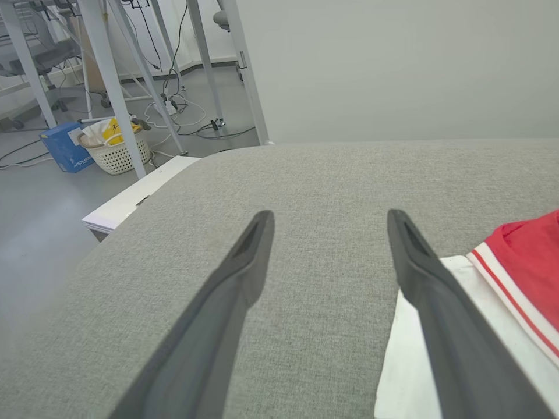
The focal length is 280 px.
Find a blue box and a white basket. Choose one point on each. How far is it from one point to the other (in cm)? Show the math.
Blue box: at (72, 157), depth ≈ 129.8 cm
White basket: at (111, 156), depth ≈ 119.9 cm
Gap across the image ≈ 26.8 cm
Depth gap = 129.8 - 119.9 = 9.9 cm
Total distance = √(gap across the image² + depth gap²) = √(26.8² + 9.9²) = 28.6 cm
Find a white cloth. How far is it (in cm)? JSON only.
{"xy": [406, 390], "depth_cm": 15.3}
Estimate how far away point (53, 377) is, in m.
0.188
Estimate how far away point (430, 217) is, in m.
0.252
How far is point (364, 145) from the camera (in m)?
0.407
